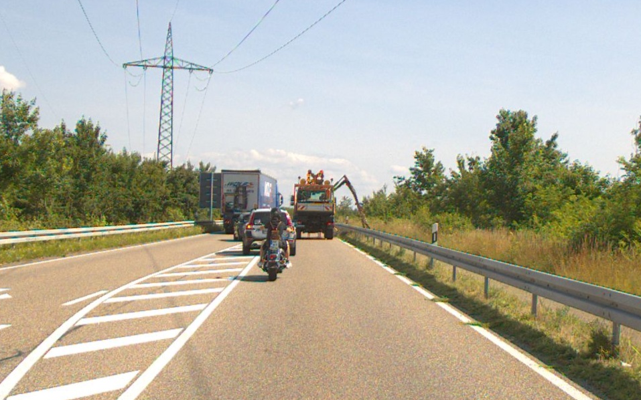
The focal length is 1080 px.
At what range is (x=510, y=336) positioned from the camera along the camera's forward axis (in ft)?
43.6

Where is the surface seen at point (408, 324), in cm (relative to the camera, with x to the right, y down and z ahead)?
(119, 161, 1464)

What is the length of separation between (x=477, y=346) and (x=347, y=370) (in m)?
2.42

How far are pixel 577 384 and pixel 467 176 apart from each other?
62.4 metres

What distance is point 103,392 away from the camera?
29.7 feet

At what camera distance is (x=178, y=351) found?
1162 centimetres

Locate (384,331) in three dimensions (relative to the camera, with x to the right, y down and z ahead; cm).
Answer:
(81, 159, 1369)

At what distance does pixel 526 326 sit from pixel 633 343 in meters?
1.52

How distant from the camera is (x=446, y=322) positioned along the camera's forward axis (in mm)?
15104

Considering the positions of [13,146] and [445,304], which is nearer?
[445,304]

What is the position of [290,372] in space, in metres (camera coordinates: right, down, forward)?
(-0.28, 1.55, 10.16)

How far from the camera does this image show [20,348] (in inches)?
461

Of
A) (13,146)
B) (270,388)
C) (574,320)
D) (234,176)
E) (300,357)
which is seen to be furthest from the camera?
(234,176)

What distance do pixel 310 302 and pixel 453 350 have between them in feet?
20.7

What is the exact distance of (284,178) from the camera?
70.8 m

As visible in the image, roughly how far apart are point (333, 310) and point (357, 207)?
165ft

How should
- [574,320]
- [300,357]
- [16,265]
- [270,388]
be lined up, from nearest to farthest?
[270,388] → [300,357] → [574,320] → [16,265]

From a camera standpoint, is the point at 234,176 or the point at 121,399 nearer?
the point at 121,399

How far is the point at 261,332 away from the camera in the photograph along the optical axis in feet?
44.6

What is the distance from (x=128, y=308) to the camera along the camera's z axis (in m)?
16.6

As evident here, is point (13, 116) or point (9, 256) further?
point (13, 116)

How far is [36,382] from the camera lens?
945 centimetres

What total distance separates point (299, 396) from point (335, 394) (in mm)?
335
